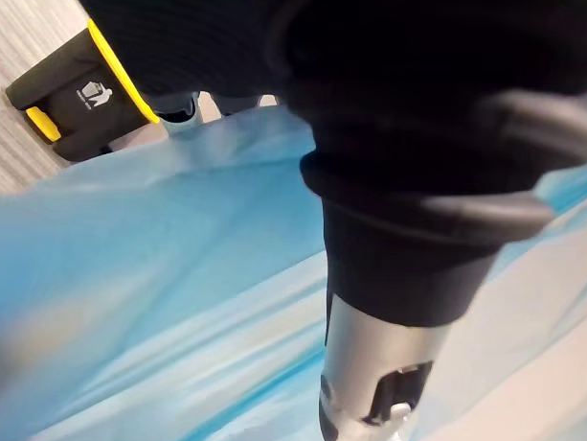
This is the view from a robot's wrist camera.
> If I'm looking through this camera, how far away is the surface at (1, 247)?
It's roughly 3.9 inches from the lens.
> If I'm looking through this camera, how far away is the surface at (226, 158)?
It's roughly 4.0 inches from the lens.
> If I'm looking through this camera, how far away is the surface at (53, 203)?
It's roughly 4.5 inches from the lens.
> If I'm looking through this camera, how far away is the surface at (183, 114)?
It's roughly 4.6 inches from the lens.
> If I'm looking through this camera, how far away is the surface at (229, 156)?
It's roughly 4.0 inches from the lens.
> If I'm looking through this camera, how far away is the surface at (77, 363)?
It's roughly 6.1 inches from the lens.
